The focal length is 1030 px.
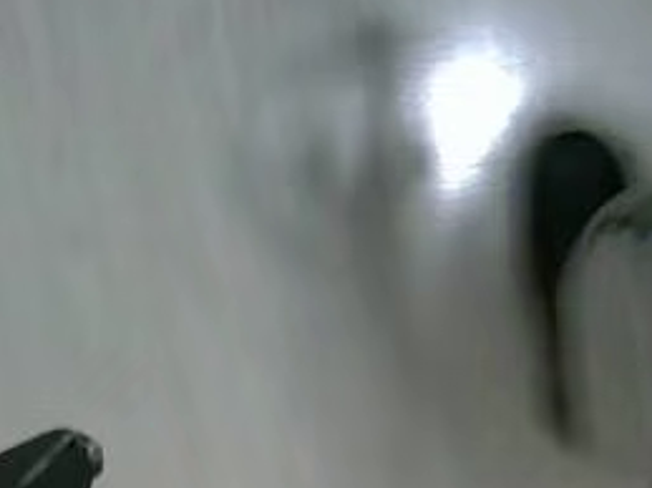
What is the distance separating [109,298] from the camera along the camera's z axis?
2.244 ft

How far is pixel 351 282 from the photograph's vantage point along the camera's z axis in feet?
2.171

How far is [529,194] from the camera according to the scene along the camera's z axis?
0.629 m

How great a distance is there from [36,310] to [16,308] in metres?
0.014

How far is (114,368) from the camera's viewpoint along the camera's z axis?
684 mm

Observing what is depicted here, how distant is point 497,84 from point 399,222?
104mm

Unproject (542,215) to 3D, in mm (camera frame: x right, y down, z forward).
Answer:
(132, -17, 629)

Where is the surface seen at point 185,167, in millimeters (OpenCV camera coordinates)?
(-90, -48, 662)

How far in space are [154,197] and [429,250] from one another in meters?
0.180

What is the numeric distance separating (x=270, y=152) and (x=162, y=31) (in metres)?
0.100

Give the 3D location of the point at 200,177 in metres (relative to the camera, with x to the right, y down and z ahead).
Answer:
(-0.081, -0.042, 0.663)

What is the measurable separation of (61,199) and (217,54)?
0.141m

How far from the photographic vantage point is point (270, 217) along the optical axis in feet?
2.181

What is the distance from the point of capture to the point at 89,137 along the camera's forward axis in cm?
66.4

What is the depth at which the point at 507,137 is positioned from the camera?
0.626 meters

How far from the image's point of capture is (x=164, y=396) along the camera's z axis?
681 millimetres

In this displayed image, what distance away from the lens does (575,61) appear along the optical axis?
616 mm
